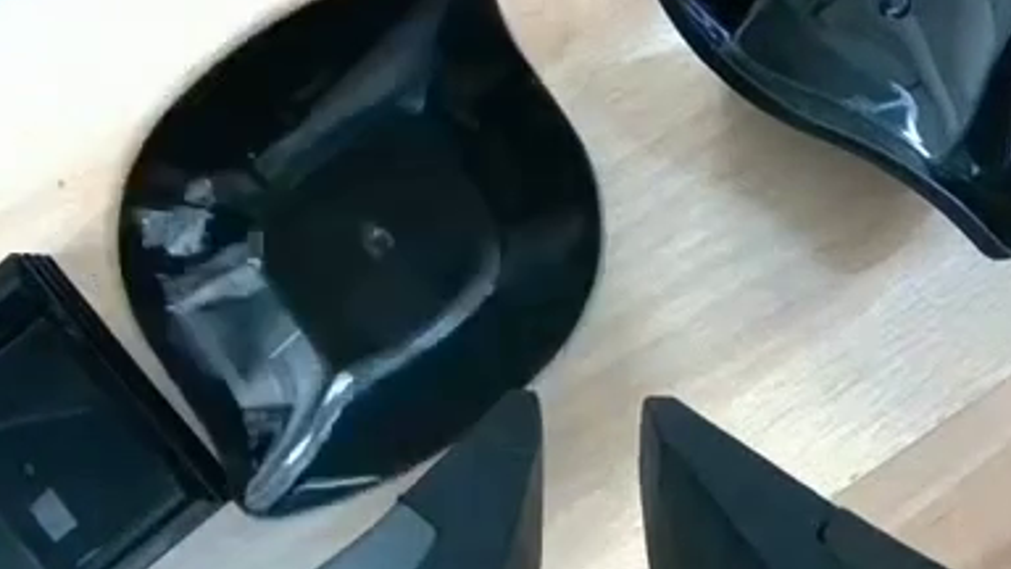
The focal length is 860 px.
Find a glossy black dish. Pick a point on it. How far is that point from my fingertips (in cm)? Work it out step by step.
Where the fingertips would meet: at (605, 441), depth ≈ 11.0 cm
Glossy black dish: at (359, 227), depth ≈ 16.9 cm
Ahead = object depth - fingertip depth = 16.9 - 11.0 = 5.9 cm
Right of the fingertips ≈ -4.3 cm
Down from the fingertips ≈ -3.2 cm
Total distance = √(ahead² + right² + down²) = √(5.9² + (-4.3)² + (-3.2)²) = 8.0 cm
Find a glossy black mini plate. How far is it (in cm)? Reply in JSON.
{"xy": [3, 472], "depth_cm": 16.6}
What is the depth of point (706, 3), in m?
0.16
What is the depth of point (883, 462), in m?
0.19
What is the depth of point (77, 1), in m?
0.18
